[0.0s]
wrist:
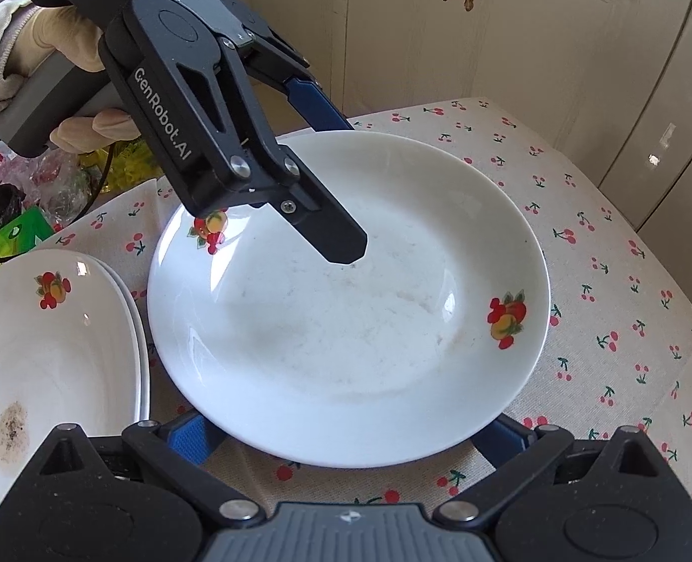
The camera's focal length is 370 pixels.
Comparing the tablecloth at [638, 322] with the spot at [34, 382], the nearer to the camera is the spot at [34, 382].
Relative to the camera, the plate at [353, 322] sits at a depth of 6.9 inches.
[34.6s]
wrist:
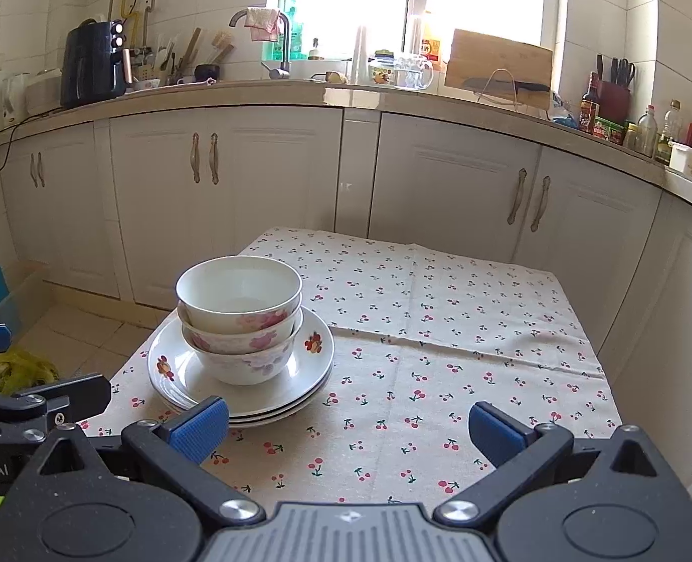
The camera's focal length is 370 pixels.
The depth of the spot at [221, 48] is 46.9 inches.
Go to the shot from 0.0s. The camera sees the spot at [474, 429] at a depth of 4.1 inches.
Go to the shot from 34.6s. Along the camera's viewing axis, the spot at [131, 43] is 47.1 inches out.
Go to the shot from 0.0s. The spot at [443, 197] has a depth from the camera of 7.7 inches.
